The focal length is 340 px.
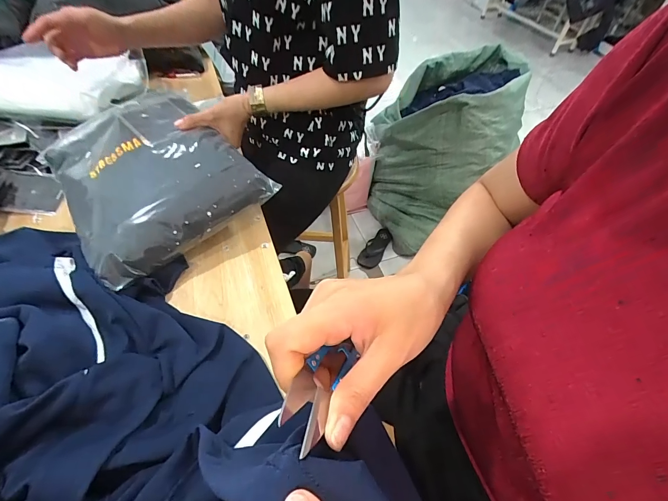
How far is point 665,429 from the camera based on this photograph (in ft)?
0.481

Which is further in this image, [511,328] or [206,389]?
[206,389]

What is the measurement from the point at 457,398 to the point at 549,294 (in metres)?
0.188

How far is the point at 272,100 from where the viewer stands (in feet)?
1.816

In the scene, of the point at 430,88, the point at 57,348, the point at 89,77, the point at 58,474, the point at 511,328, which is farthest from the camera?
the point at 430,88

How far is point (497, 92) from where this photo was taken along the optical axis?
1129mm

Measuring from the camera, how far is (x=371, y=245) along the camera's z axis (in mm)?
1516

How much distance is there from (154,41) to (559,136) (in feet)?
2.327

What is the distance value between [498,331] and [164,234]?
42.0cm

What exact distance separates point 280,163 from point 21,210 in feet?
1.404

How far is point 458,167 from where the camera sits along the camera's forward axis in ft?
4.258

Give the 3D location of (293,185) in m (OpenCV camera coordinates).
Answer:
(-0.078, -0.124, 0.656)

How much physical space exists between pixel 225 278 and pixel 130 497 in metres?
0.270

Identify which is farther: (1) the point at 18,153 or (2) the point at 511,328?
(1) the point at 18,153

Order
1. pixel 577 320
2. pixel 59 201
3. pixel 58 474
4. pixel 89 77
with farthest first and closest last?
1. pixel 89 77
2. pixel 59 201
3. pixel 58 474
4. pixel 577 320

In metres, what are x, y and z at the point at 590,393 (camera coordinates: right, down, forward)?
(0.128, 0.071, 0.171)

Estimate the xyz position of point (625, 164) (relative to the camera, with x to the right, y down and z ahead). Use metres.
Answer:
(0.159, -0.047, 0.186)

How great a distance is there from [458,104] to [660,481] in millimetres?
1194

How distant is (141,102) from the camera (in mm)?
578

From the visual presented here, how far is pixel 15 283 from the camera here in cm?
39.4

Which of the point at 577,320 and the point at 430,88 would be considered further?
the point at 430,88

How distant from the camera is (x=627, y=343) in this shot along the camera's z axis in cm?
16.5

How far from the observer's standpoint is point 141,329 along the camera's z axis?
0.403 m
